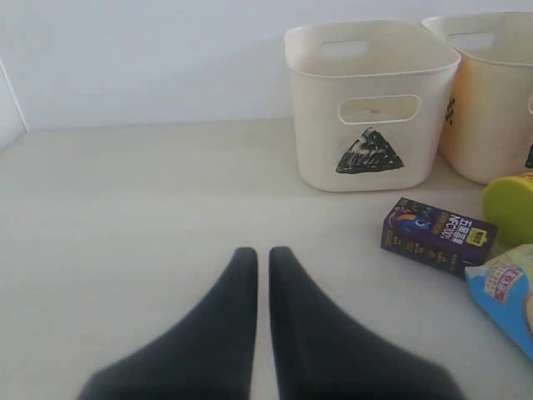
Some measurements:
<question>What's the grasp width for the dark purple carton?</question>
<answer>0.055 m</answer>
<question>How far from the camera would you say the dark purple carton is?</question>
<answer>0.357 m</answer>
